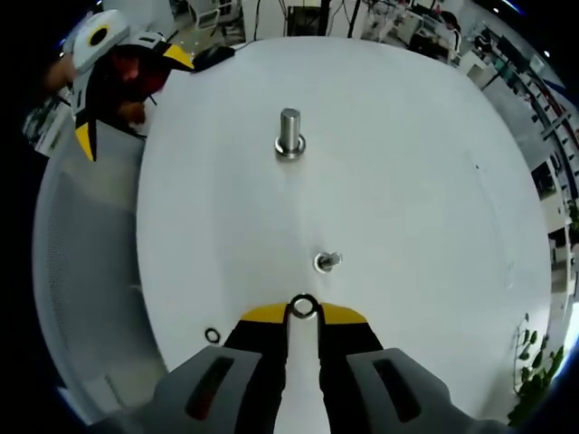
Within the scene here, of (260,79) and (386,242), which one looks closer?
(386,242)

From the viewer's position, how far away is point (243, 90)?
259mm

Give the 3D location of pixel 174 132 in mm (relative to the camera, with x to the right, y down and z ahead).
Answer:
(-192, -140, 235)

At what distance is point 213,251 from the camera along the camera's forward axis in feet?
0.623

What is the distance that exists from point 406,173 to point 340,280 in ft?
0.551

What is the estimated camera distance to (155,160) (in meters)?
0.221

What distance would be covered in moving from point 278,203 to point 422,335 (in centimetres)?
24.1

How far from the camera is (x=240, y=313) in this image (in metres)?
0.174

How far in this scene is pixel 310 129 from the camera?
236mm

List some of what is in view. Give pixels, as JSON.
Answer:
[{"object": "washer", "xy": [304, 298]}]

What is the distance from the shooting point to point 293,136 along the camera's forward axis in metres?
0.185

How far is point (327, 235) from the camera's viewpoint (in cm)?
19.8

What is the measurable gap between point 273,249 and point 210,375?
0.499ft

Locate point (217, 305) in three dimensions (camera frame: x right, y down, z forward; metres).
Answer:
(-0.082, 0.087, 0.175)

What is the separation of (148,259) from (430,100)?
58.5 cm

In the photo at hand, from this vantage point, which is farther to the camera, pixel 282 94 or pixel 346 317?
pixel 282 94

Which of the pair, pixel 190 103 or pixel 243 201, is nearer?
pixel 243 201

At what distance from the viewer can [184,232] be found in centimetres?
19.4
